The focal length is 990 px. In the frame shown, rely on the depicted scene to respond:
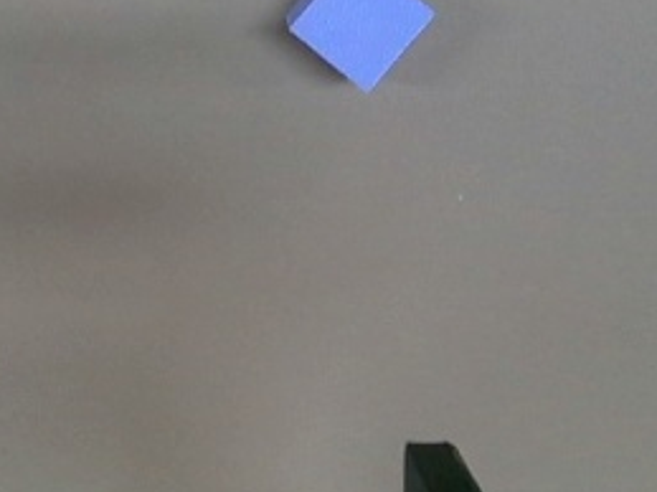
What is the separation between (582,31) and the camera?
0.629 metres

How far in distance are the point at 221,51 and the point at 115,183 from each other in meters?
0.114

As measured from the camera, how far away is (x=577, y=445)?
733 millimetres

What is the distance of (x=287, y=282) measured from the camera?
26.61 inches

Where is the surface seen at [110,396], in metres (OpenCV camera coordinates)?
(-0.154, 0.106, 0.698)

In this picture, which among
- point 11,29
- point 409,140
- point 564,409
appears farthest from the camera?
point 564,409

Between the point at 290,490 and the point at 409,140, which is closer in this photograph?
the point at 409,140

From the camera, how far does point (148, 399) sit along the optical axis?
0.700 m

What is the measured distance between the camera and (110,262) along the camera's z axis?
0.662 metres

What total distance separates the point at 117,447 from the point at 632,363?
1.177 ft

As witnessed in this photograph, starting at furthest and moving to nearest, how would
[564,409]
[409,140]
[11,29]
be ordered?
[564,409] > [409,140] > [11,29]

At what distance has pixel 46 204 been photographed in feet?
2.112

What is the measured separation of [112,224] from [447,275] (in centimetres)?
22.6

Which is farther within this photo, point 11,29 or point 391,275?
point 391,275

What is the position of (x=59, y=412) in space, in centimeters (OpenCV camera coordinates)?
(-19.1, 11.8, 69.9)

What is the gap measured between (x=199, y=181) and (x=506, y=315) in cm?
22.5

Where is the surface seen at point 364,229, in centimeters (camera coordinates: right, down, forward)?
(2.2, -1.2, 66.6)

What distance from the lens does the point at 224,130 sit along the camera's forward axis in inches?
24.99

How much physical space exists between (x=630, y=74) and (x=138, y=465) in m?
0.427

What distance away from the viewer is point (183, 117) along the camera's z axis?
630 mm

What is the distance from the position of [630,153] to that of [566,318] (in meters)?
0.119

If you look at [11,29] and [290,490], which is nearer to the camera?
[11,29]

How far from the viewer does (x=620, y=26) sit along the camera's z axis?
24.80 inches
